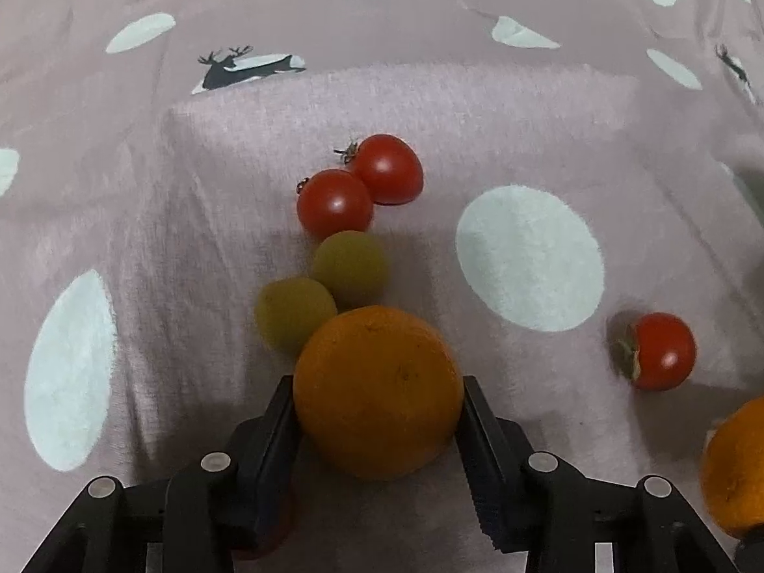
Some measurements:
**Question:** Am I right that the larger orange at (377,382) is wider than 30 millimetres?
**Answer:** yes

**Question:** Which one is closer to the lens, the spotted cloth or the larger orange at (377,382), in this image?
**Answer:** the larger orange

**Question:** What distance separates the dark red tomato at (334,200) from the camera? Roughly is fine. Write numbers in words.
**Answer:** one hundred forty millimetres

